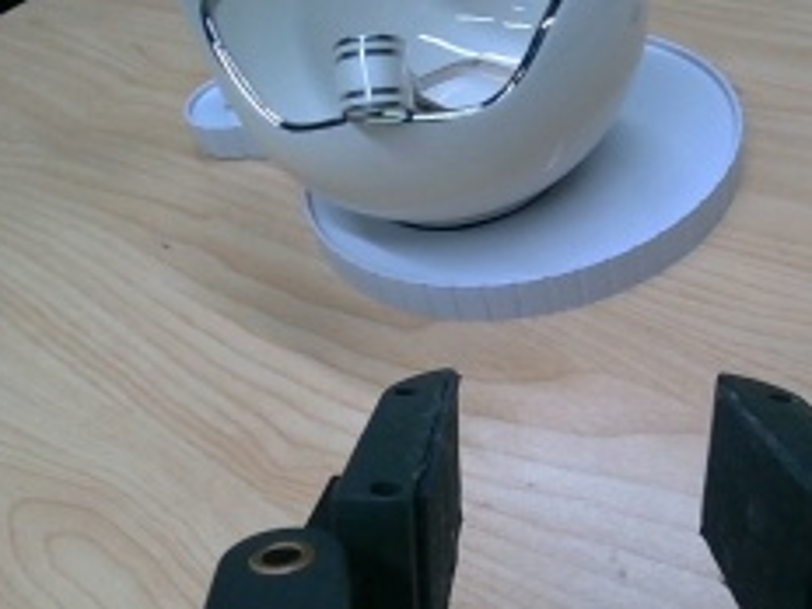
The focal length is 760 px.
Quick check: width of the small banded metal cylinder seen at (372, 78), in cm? It measures about 1.8 cm.
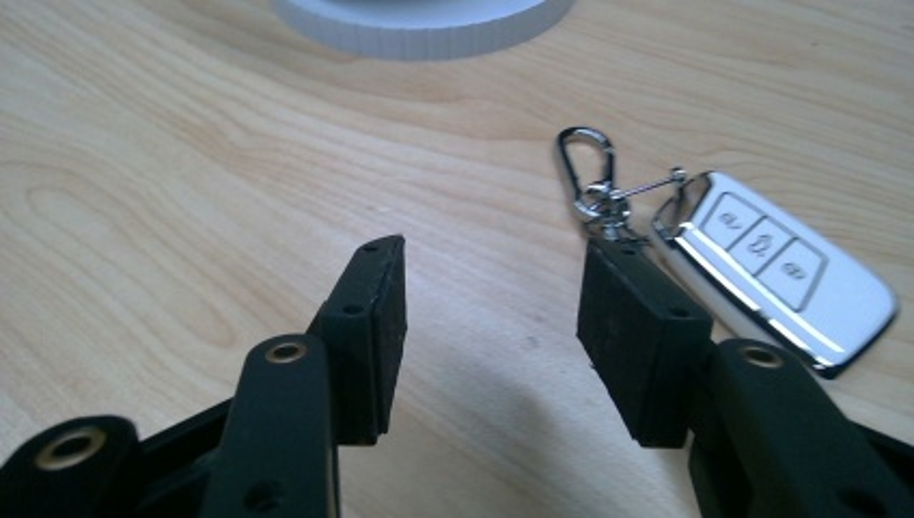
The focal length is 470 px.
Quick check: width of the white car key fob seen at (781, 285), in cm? It measures about 3.9 cm.
